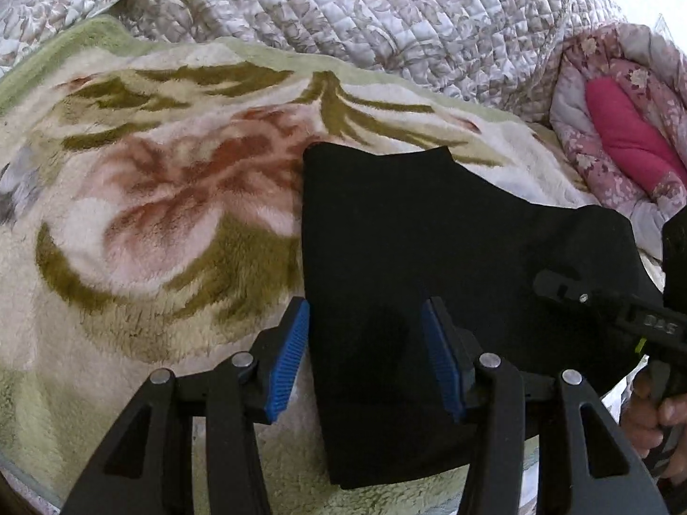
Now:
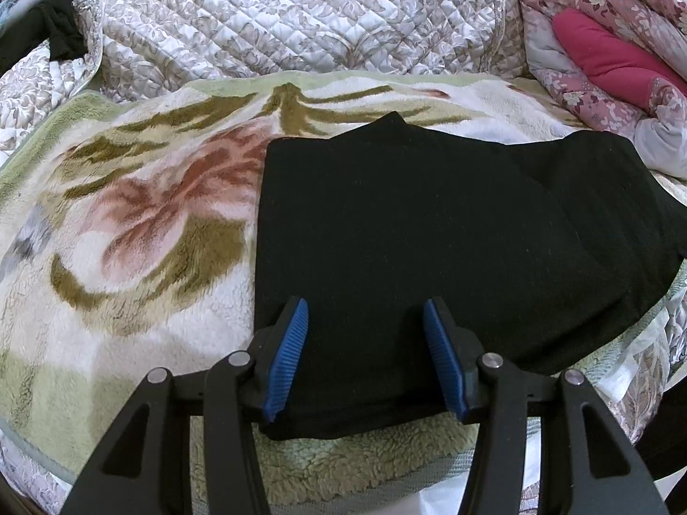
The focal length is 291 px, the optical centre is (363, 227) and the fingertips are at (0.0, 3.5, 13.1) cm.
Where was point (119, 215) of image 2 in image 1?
[125, 182]
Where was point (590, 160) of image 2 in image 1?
[594, 234]
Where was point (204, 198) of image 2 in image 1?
[247, 197]
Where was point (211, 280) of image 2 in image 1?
[263, 308]
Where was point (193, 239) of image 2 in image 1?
[236, 250]
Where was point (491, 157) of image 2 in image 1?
[517, 212]
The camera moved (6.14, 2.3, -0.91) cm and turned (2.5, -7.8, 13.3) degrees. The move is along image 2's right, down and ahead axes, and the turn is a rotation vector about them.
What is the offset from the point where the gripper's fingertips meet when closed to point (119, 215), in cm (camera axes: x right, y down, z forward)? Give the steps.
Same point in image 1: (125, 182)
Lens distortion: too large to triangulate
Estimated depth ≈ 17.7 cm
Right of the camera ≈ -20.3 cm
Down from the camera ≈ -1.1 cm
From the fingertips = (right, down, depth) - fingertips = (-20.3, -1.1, 17.7) - (0.0, 3.5, 13.1) = (-20.3, -4.6, 4.6) cm
Between the fingers? no
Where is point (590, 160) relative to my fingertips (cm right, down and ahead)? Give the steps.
Same point in image 1: (594, 234)
Lens distortion: too large to triangulate
Estimated depth ≈ 21.5 cm
Right of the camera ≈ 22.2 cm
Down from the camera ≈ -6.6 cm
From the fingertips = (right, down, depth) - fingertips = (22.2, -6.6, 21.5) - (0.0, 3.5, 13.1) = (22.2, -10.1, 8.4) cm
Between the fingers? no
